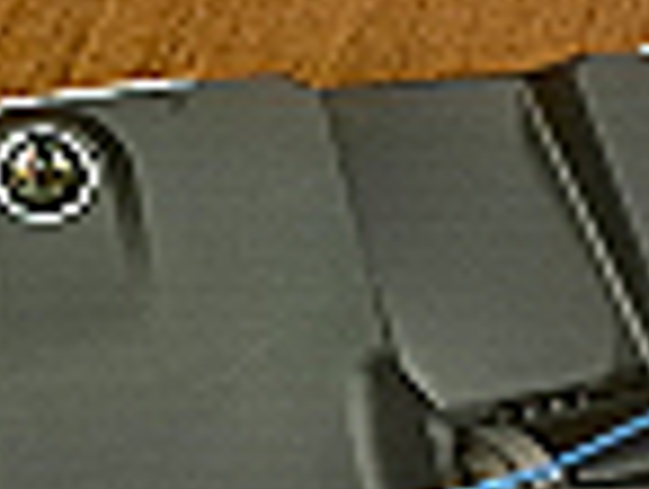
The depth of pixel <413, 466> is 405 millimetres.
The estimated depth of pixel <75, 280> from the camera is 427 millimetres.
From the camera's viewpoint, the farther of pixel <351, 360> and pixel <600, 466> is pixel <351, 360>.
The range from the camera to pixel <102, 120> is 459 millimetres.
